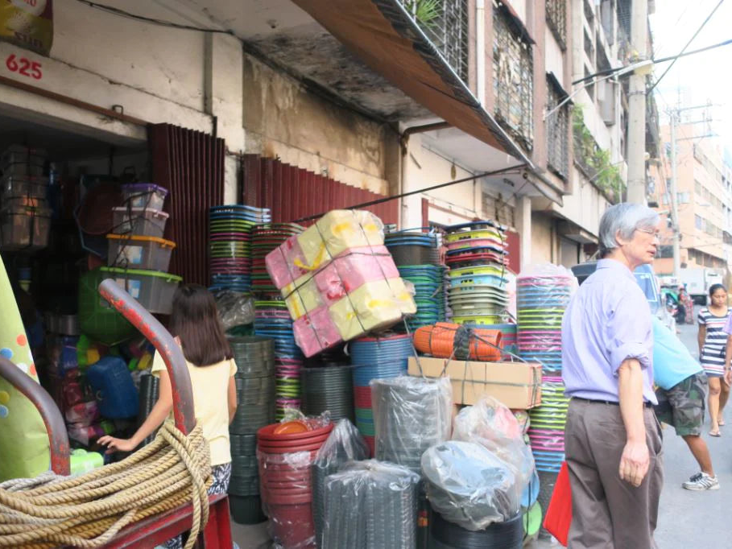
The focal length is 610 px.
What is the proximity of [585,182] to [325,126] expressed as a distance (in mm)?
14373

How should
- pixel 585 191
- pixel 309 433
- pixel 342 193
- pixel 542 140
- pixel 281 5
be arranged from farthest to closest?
pixel 585 191
pixel 542 140
pixel 342 193
pixel 281 5
pixel 309 433

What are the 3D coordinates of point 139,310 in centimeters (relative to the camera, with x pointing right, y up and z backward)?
(-54, -9, -147)

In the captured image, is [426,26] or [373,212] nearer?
[426,26]

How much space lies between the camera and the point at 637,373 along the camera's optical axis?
9.21ft

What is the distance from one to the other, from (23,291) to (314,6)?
3800mm

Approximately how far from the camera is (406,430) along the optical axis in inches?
165

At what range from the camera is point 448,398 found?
441cm

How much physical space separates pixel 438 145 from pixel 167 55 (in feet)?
20.1

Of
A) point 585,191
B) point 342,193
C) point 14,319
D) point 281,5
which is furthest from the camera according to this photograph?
point 585,191

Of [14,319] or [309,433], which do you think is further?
[309,433]

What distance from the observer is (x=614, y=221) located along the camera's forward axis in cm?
319

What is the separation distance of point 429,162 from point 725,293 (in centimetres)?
510

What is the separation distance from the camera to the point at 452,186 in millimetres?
12016

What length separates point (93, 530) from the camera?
3.79 ft

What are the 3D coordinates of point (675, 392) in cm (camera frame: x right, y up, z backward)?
(242, -92, -477)

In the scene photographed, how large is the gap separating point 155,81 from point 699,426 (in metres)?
5.56

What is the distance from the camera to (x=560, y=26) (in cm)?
1591

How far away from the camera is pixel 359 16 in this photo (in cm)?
386

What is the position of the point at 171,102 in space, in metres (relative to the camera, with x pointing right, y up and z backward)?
(-1.84, 1.62, -5.75)

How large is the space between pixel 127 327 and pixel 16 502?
4298 mm

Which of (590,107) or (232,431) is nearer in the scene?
(232,431)

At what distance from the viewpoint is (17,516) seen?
1.05m
